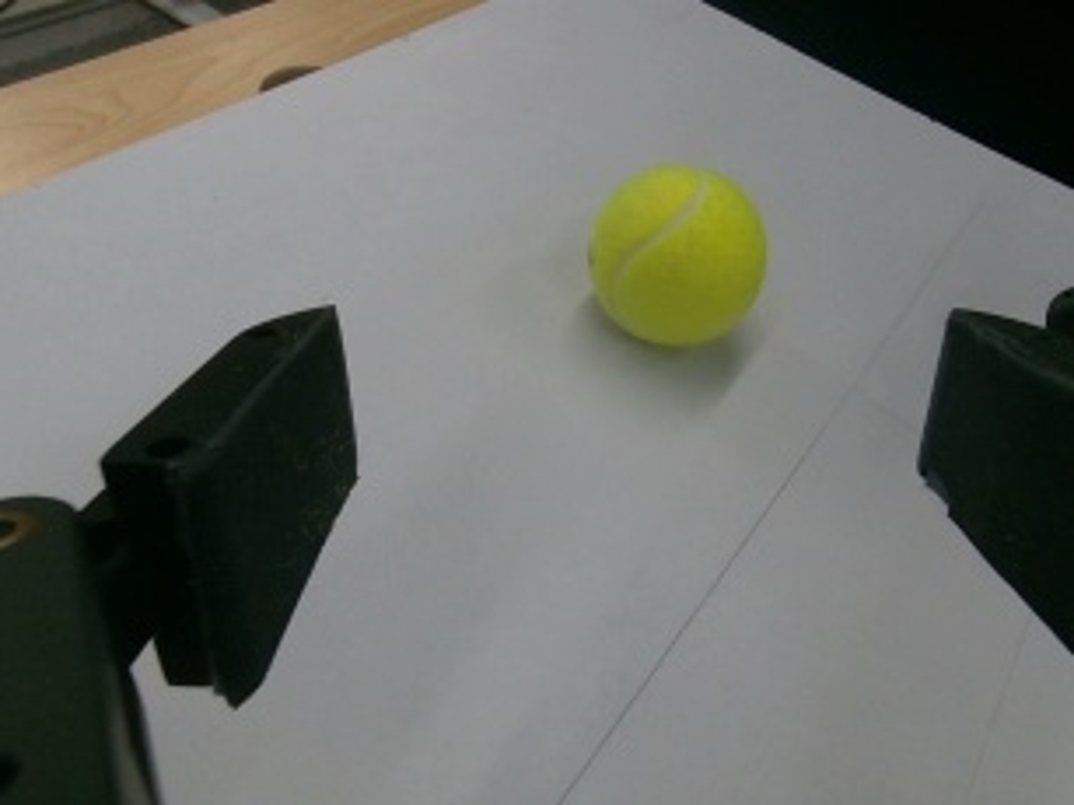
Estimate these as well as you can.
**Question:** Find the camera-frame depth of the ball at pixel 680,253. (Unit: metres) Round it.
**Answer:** About 0.26 metres from the camera.

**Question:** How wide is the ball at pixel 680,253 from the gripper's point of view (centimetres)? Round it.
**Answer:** Just about 6 centimetres.

